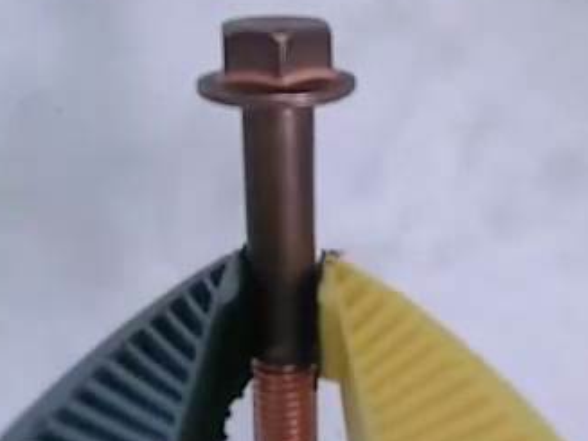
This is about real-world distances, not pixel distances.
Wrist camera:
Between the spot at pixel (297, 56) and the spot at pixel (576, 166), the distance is 9.1 cm.
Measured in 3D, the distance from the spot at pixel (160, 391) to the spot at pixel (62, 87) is 9.0 cm.
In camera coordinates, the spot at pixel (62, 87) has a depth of 17.0 cm.
